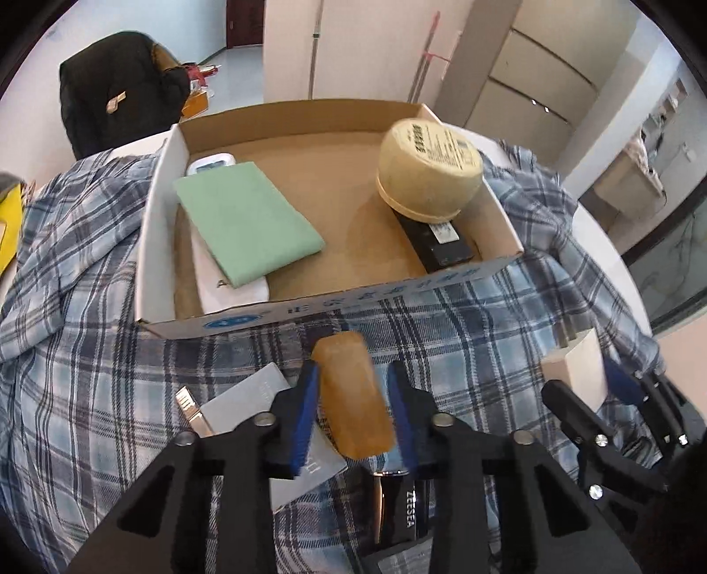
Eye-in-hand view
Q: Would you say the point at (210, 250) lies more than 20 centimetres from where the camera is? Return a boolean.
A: False
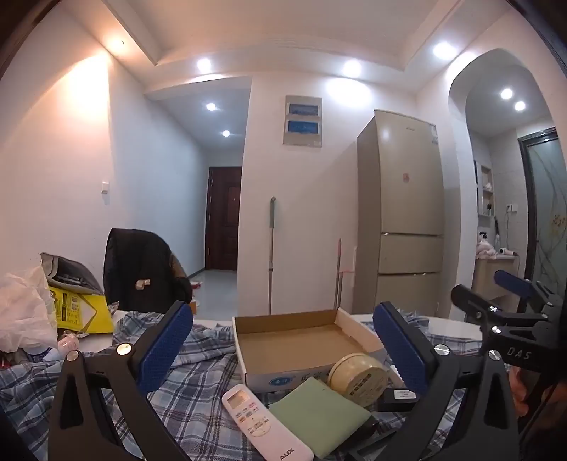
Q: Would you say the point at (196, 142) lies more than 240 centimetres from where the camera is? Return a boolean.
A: True
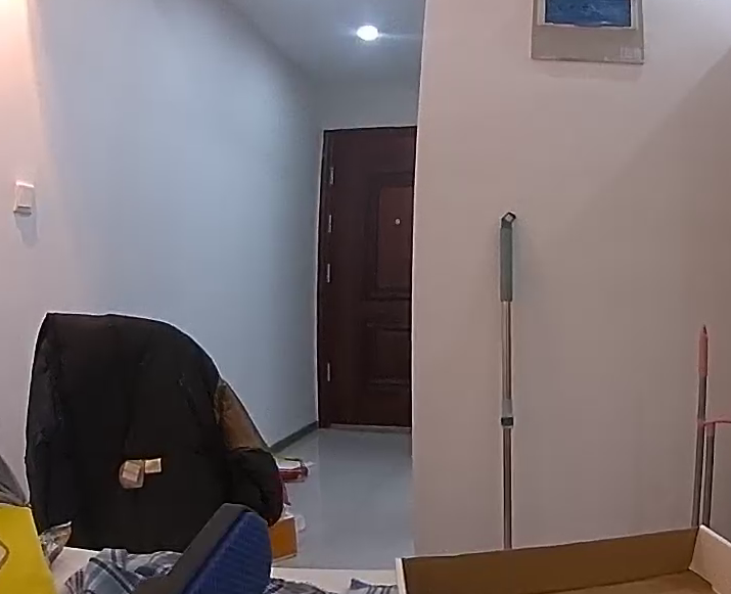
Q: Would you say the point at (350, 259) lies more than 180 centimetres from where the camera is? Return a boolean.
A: True
